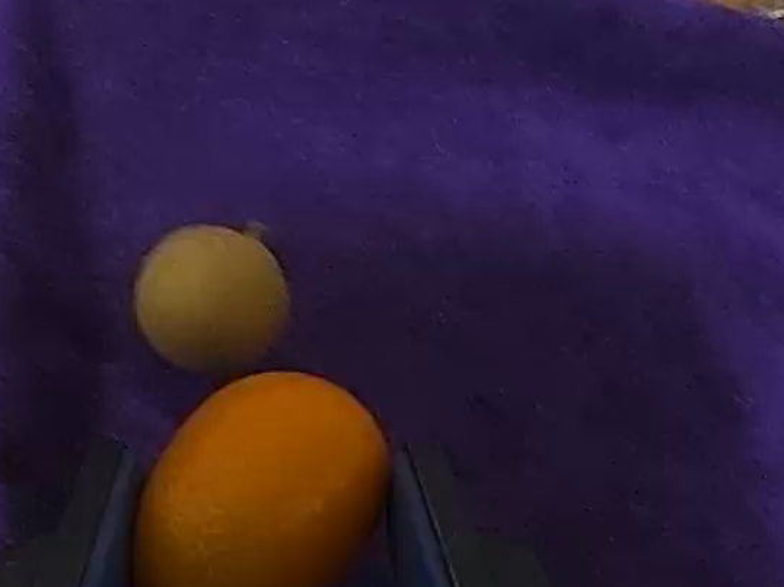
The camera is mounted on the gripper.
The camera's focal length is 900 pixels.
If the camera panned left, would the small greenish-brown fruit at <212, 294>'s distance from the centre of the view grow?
no
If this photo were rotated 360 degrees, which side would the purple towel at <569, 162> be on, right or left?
right
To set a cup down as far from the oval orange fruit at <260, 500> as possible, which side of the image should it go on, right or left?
right
